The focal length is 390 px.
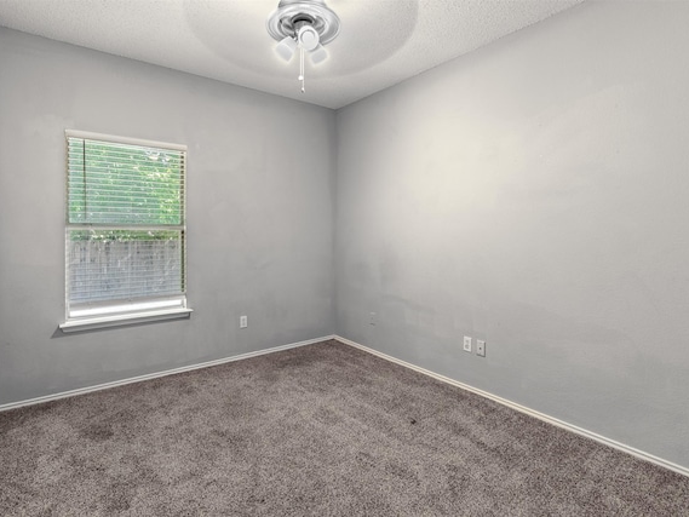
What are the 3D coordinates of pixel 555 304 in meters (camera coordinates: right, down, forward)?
(1.36, 0.30, 2.57)

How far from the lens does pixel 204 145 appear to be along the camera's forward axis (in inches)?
136

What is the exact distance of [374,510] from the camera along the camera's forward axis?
1.73 meters

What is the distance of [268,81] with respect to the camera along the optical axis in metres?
3.55

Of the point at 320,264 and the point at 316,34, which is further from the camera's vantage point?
the point at 320,264

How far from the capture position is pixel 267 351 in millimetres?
3951

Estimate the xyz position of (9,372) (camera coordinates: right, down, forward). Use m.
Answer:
(-2.34, 0.79, 2.65)

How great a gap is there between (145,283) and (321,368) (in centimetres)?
169

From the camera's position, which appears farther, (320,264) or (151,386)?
(320,264)

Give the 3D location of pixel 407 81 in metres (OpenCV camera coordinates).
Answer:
(0.56, -1.59, 3.52)

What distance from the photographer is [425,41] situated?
9.32 ft

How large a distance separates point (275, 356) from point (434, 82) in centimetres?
289

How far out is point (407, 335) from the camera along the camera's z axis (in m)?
3.62

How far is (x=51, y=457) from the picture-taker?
2.08 m

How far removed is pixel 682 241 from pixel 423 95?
216cm

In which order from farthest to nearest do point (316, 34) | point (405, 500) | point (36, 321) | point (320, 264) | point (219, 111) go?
point (320, 264), point (219, 111), point (36, 321), point (316, 34), point (405, 500)

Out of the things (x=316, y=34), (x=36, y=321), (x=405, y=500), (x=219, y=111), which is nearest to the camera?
(x=405, y=500)

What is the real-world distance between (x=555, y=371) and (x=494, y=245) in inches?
36.7

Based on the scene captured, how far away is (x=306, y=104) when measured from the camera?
412 centimetres

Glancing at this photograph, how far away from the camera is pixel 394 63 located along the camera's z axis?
3.19 metres

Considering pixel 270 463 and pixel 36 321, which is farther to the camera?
pixel 36 321

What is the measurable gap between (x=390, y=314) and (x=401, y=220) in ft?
2.97

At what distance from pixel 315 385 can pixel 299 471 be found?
114 cm
